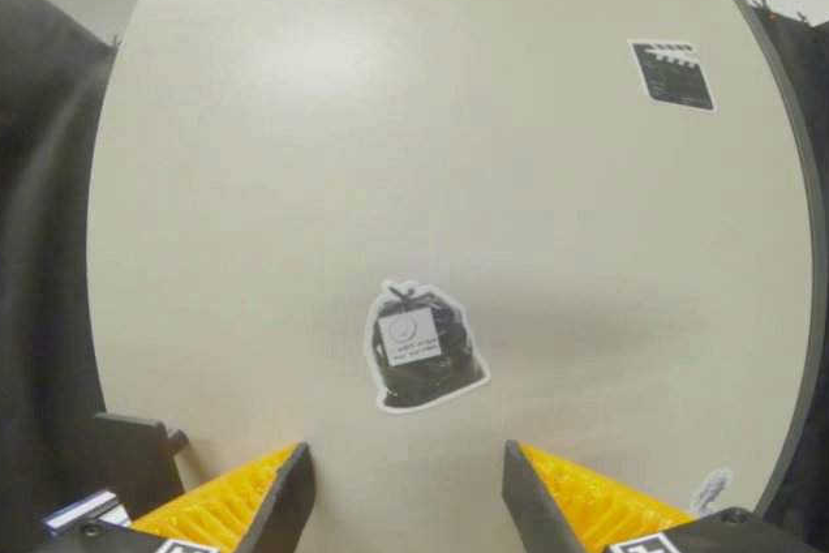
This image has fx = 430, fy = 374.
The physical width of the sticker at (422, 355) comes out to 1.6 inches.
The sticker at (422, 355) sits 5.8 inches from the camera.
